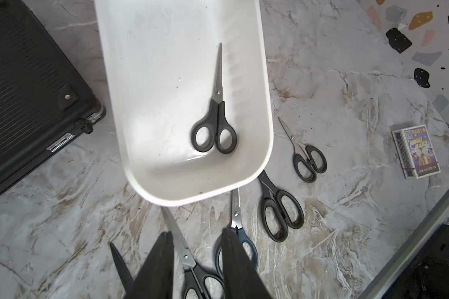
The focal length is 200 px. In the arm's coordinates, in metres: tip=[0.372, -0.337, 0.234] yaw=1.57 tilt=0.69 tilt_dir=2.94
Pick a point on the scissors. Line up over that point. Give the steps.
Scissors: at (215, 123)
Where the gripper would land: (182, 205)
Gap right in the image: about 0.048 m
Gap up in the image: about 0.091 m
Image right, in the arm's axes = (cos(yaw), sin(yaw)) = (cos(1.57), sin(1.57)) = (0.001, 1.000)
Image up, in the arm's axes = (-sin(yaw), cos(yaw)) = (-1.000, 0.001)
Move = gap right * image right + gap up * image up = 0.048 * (0.001, 1.000) + 0.091 * (-1.000, 0.001) = (-0.091, 0.048) m
New position = tip + move = (0.372, -0.337) + (-0.091, 0.048) = (0.281, -0.289) m
Length of the move = sqrt((-0.091)^2 + 0.048^2) = 0.103 m
Lined up before the move (within 0.02 m)? 0.103 >= 0.02, so no
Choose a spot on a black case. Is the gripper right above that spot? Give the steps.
Black case: at (7, 102)
Where the gripper would land: (182, 205)
Gap right in the image: about -0.202 m
Gap up in the image: about 0.104 m
Image right, in the arm's axes = (cos(yaw), sin(yaw)) = (cos(1.57), sin(1.57)) = (0.001, 1.000)
Image up, in the arm's axes = (-sin(yaw), cos(yaw)) = (-1.000, 0.001)
Move = gap right * image right + gap up * image up = -0.202 * (0.001, 1.000) + 0.104 * (-1.000, 0.001) = (-0.104, -0.202) m
New position = tip + move = (0.372, -0.337) + (-0.104, -0.202) = (0.268, -0.539) m
Length of the move = sqrt((-0.104)^2 + (-0.202)^2) = 0.227 m
Lined up (within 0.02 m)? 0.227 >= 0.02, so no
